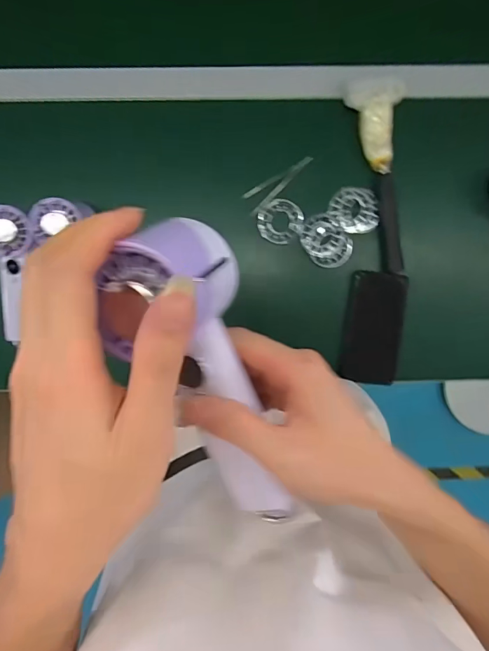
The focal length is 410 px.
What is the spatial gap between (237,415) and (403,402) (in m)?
1.31

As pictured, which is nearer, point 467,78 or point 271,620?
point 271,620

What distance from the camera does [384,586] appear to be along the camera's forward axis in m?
0.26

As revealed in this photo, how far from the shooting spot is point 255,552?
0.27 meters

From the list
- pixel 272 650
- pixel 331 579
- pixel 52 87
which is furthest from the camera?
pixel 52 87

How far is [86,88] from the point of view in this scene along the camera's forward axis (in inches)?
28.46

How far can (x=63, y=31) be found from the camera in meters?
0.68

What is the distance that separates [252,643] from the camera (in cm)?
20.8

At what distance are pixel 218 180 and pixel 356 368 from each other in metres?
0.47

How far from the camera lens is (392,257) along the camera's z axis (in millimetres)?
579

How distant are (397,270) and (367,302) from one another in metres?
0.06

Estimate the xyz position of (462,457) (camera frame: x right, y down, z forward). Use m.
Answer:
(0.744, 0.451, 1.413)

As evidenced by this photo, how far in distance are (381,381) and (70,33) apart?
75.4cm

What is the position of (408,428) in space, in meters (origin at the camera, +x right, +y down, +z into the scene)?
(0.552, 0.346, 1.394)

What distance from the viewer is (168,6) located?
738mm

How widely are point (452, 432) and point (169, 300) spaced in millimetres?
1481

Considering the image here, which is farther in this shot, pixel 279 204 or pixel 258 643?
pixel 279 204

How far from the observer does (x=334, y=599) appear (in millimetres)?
223

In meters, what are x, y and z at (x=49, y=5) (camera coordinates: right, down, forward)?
(-0.309, -0.507, 0.655)

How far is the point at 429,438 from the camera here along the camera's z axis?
1.40 m

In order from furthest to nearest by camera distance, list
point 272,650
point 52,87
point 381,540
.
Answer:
point 52,87
point 381,540
point 272,650

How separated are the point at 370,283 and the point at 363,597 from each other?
16.26 inches

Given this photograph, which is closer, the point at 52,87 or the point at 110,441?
the point at 110,441
